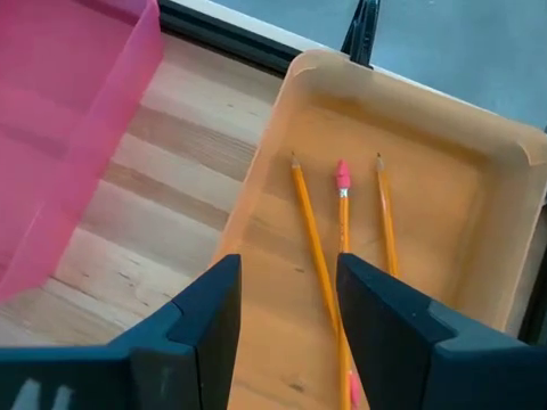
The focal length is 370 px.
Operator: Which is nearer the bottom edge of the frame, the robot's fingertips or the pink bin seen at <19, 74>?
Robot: The robot's fingertips.
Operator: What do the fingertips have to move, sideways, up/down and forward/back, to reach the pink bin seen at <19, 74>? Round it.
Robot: Left 22 cm, up 5 cm and forward 25 cm.
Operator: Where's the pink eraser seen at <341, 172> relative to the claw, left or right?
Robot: Right.
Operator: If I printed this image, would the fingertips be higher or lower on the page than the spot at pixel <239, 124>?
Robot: Lower.
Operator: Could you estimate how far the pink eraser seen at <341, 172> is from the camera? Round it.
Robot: 30 cm.
